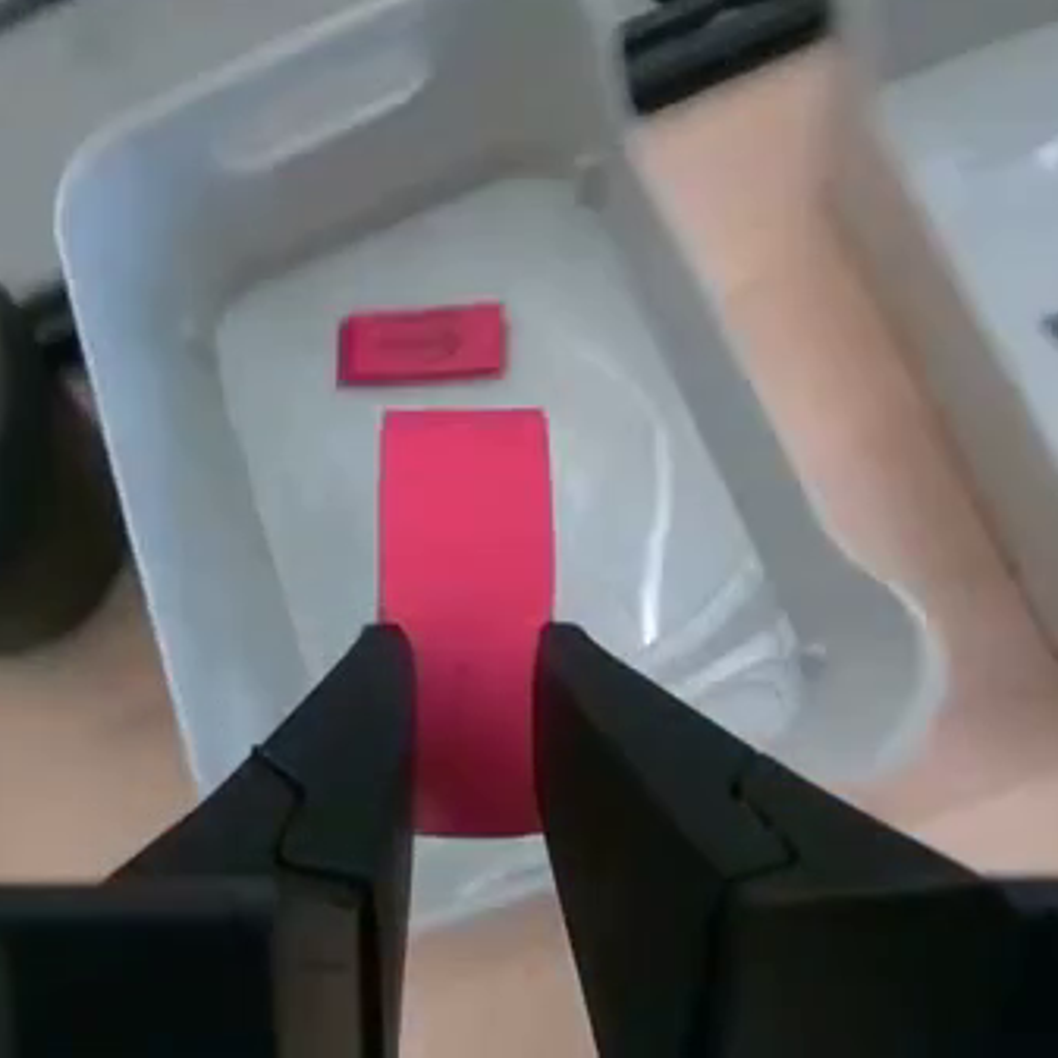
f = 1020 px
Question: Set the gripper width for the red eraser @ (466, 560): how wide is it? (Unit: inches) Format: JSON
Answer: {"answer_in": 0.7}

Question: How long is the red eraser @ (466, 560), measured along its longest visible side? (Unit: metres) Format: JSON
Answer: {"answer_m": 0.046}

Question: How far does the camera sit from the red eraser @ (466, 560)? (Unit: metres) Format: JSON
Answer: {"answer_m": 0.109}

